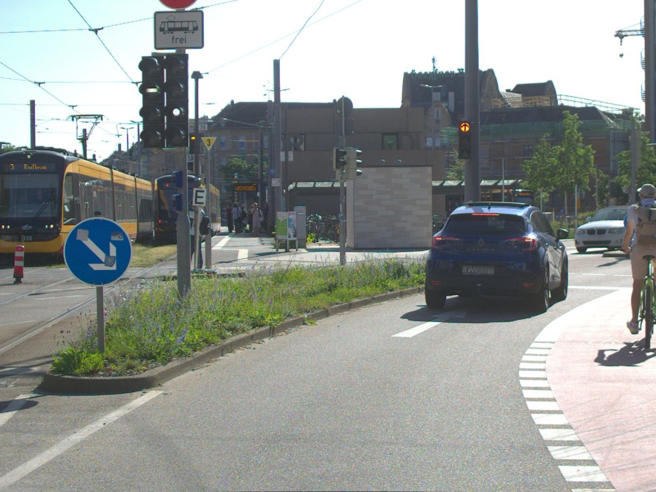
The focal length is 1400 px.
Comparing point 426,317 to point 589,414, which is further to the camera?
point 426,317

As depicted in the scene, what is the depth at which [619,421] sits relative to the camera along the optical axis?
10.3 metres

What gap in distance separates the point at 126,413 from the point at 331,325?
7770mm

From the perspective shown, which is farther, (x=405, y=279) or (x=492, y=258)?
(x=405, y=279)

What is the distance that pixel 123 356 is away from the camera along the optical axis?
500 inches

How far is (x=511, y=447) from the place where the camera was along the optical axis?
9217mm

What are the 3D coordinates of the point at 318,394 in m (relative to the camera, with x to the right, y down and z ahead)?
(-0.08, 1.23, 11.67)

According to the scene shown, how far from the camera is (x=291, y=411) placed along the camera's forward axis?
35.2 feet

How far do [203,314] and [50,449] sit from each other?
6901mm

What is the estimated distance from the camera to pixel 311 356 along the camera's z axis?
14446 millimetres

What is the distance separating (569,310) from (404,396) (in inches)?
383

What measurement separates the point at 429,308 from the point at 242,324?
5.51 meters

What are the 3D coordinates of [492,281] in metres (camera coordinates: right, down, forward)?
(2.36, 0.52, 20.23)

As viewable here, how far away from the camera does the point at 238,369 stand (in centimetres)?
1324

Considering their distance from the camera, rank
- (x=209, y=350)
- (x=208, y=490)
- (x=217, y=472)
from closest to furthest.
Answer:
(x=208, y=490)
(x=217, y=472)
(x=209, y=350)

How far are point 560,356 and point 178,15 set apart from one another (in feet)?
19.4

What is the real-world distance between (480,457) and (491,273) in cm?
1136

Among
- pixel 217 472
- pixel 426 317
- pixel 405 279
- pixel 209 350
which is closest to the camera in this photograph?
pixel 217 472

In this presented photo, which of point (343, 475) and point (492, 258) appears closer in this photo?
point (343, 475)

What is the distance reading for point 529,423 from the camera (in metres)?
10.3

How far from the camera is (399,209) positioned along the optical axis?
4822 centimetres

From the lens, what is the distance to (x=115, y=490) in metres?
7.82

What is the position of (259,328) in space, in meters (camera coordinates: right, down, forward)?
(-0.79, 0.95, 16.18)
